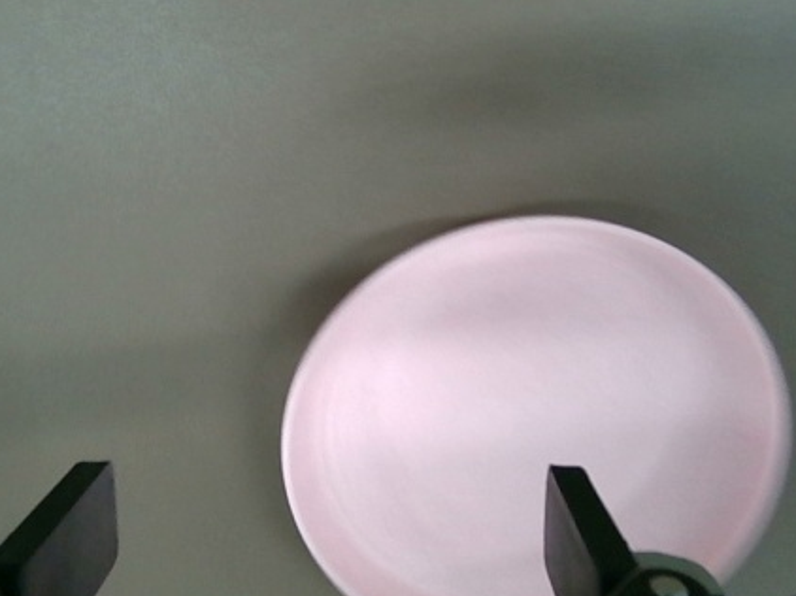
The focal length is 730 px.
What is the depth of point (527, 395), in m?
0.311
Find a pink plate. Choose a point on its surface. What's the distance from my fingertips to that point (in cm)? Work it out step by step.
Where the fingertips would meet: pixel (329, 509), depth ≈ 16.4 cm
Pink plate: pixel (517, 346), depth ≈ 30.5 cm
Ahead = object depth - fingertip depth = 30.5 - 16.4 = 14.1 cm
Right of the fingertips ≈ 7.0 cm
Down from the fingertips ≈ -1.5 cm
Distance = √(ahead² + right² + down²) = √(14.1² + 7.0² + (-1.5)²) = 15.8 cm
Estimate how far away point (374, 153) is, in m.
0.288
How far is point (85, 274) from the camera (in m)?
0.296
